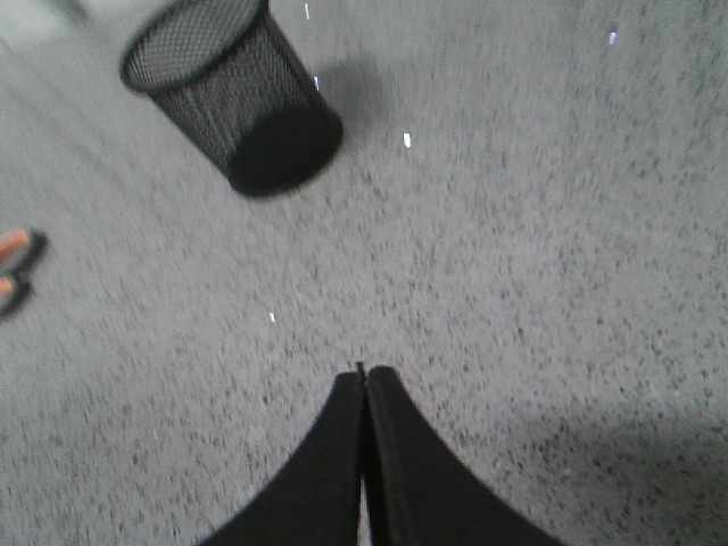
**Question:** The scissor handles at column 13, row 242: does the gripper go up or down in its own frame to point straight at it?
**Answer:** Down.

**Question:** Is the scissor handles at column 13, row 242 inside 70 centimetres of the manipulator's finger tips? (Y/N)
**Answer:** Y.

